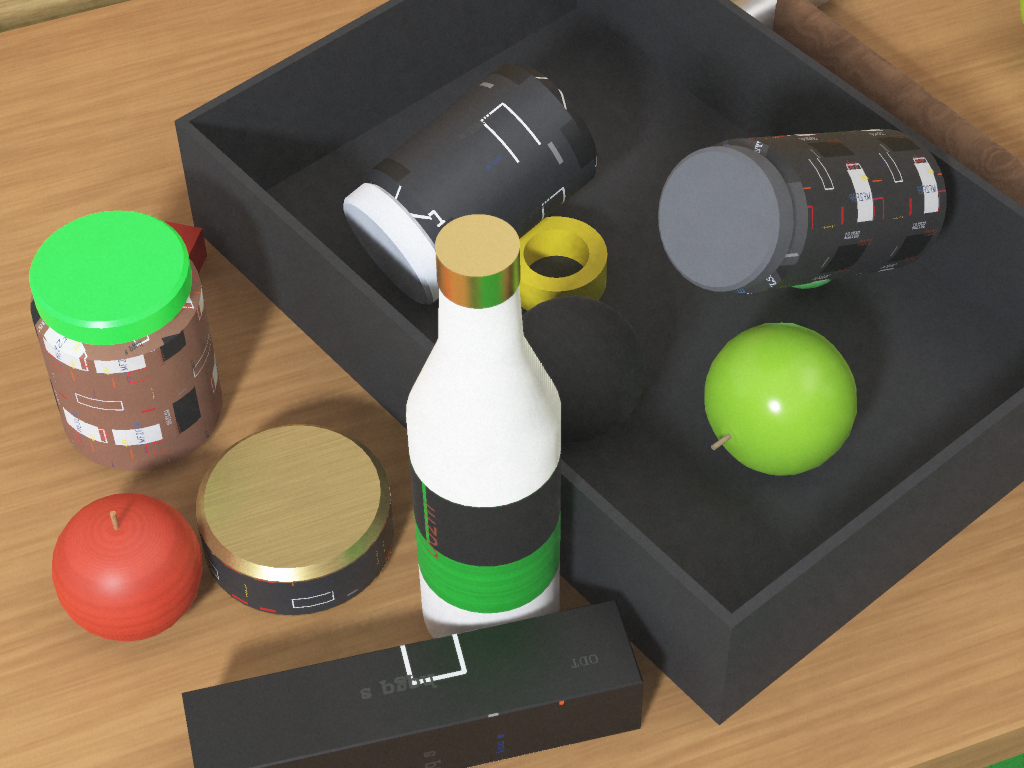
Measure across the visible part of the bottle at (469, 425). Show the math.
Real size ~ 5.9 cm
Edges: (407, 430), (560, 418)
Size in the image = sqrt((560 - 407)**2 + (430 - 418)**2) = 153 px
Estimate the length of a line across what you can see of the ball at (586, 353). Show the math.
Real size ~ 6.3 cm
Edges: (567, 296), (613, 428)
Size in the image = sqrt((613 - 567)**2 + (428 - 296)**2) = 140 px
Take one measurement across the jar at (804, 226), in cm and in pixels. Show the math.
Real size ~ 6.3 cm
Edges: (790, 135), (814, 281)
Size in the image = sqrt((814 - 790)**2 + (281 - 135)**2) = 148 px
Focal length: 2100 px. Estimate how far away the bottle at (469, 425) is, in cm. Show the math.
Depth = focal length * real size / size in the image = 2100 * 5.9 / 153 = 81.0 cm
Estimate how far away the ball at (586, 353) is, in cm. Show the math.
Depth = focal length * real size / size in the image = 2100 * 6.3 / 140 = 94.5 cm
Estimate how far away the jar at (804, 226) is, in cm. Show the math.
Depth = focal length * real size / size in the image = 2100 * 6.3 / 148 = 89.4 cm
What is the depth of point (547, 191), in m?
0.994
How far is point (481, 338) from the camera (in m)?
0.756
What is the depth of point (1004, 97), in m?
1.117
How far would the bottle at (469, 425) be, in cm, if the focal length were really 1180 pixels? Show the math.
Depth = focal length * real size / size in the image = 1180 * 5.9 / 153 = 45.5 cm
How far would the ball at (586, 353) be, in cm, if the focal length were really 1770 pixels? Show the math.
Depth = focal length * real size / size in the image = 1770 * 6.3 / 140 = 79.7 cm
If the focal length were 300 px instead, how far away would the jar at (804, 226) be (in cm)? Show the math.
Depth = focal length * real size / size in the image = 300 * 6.3 / 148 = 12.8 cm
